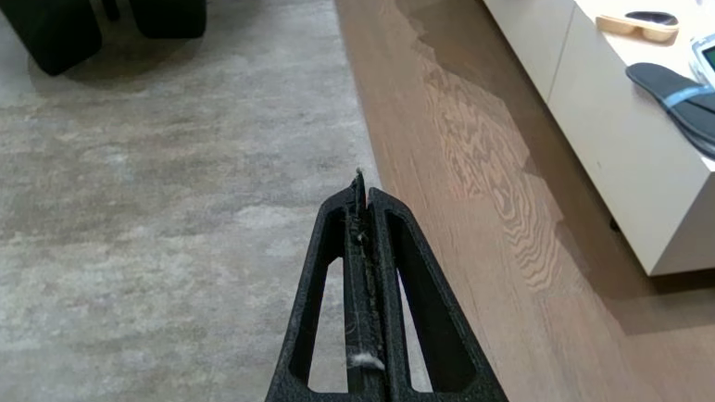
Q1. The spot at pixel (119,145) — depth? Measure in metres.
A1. It's roughly 1.673 m from the lens.

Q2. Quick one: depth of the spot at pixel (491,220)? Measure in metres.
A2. Its depth is about 1.486 m.

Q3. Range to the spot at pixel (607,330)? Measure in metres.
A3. I'd say 1.277 m.

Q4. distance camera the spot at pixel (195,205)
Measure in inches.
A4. Estimated at 59.8 in.

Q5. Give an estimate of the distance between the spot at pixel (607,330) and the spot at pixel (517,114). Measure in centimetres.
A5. 71.6 cm

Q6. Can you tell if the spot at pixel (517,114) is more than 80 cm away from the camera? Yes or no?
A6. yes

